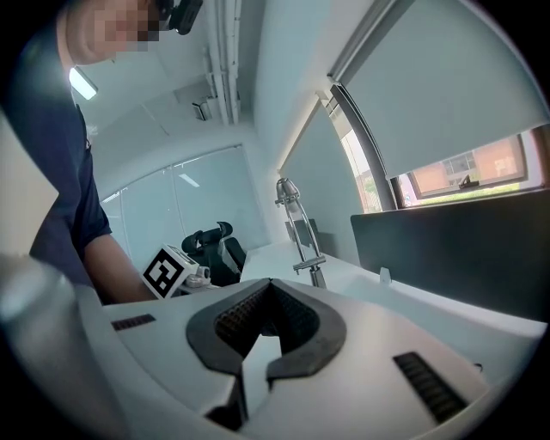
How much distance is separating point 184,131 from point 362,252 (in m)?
2.868

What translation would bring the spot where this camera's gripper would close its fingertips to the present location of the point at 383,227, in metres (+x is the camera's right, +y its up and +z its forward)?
(0.341, 0.022, 0.225)

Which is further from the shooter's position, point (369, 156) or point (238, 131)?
point (238, 131)

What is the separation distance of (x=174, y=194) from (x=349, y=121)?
2265mm

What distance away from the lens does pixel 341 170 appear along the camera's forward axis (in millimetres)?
693

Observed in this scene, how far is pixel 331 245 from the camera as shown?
3.235 ft

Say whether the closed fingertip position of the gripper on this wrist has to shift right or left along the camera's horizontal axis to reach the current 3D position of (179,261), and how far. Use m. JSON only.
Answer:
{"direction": "left", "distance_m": 0.123}

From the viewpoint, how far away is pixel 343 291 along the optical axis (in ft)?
1.352

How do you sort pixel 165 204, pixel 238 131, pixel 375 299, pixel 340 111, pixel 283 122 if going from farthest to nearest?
pixel 238 131 → pixel 165 204 → pixel 283 122 → pixel 340 111 → pixel 375 299

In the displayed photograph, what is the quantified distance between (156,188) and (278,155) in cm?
197.9

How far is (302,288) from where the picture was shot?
8.9 centimetres

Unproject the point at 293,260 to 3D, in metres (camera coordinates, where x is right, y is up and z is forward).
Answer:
(0.136, -0.321, 0.925)

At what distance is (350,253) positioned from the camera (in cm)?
77.4

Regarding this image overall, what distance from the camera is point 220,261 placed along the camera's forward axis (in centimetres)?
130.5

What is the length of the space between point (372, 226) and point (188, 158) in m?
2.414

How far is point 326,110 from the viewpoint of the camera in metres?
0.635

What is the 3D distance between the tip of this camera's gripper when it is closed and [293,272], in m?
0.686

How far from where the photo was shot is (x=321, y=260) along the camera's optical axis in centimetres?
20.5

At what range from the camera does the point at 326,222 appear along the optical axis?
38.97 inches

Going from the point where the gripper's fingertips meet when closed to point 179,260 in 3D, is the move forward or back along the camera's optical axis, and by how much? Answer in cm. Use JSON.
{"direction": "forward", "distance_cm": 4.2}

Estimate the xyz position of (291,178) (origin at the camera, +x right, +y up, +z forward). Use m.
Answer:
(0.194, 0.452, 1.463)

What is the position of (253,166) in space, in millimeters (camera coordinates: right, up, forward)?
(-328, 795, 1931)

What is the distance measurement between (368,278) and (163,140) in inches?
123.18

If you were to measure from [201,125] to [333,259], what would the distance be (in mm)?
2733

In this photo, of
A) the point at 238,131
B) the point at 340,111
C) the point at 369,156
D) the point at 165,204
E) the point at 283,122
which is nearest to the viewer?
the point at 369,156

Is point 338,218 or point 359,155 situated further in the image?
point 338,218

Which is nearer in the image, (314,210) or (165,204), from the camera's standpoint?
(314,210)
